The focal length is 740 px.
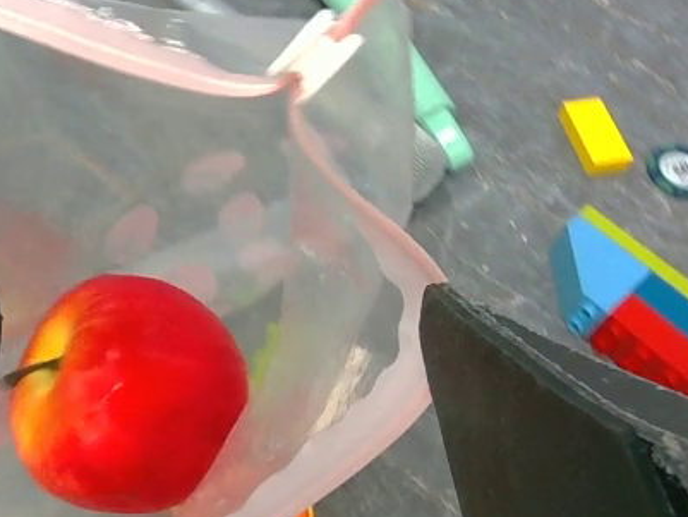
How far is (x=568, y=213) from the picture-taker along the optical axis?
0.474m

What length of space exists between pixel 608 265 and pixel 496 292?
0.193 ft

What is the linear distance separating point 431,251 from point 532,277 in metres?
0.058

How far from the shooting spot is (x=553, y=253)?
0.450m

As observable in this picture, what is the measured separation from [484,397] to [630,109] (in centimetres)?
45.1

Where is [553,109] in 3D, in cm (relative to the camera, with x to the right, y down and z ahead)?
(13.6, -10.0, 51.6)

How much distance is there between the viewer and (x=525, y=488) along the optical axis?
10.6cm

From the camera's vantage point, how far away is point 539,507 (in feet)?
0.337

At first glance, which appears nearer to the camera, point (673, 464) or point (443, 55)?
point (673, 464)

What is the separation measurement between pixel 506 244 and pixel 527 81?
0.444 ft

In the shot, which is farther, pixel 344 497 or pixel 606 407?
pixel 344 497

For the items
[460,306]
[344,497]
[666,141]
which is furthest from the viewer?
[666,141]

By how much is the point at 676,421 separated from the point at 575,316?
1.145 feet

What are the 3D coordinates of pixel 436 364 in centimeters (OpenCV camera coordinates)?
(1.7, 2.0, 14.5)

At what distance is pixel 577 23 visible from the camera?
1.840 ft

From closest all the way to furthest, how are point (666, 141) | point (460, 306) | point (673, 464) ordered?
point (673, 464) → point (460, 306) → point (666, 141)

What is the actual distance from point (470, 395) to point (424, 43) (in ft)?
1.470

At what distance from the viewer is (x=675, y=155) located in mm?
501

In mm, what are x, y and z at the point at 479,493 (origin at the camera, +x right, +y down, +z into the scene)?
(20, 37, 124)

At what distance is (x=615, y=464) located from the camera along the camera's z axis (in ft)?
0.277

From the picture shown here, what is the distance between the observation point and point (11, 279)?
169mm

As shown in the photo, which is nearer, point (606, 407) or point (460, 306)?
point (606, 407)

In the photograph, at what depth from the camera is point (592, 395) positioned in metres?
0.095
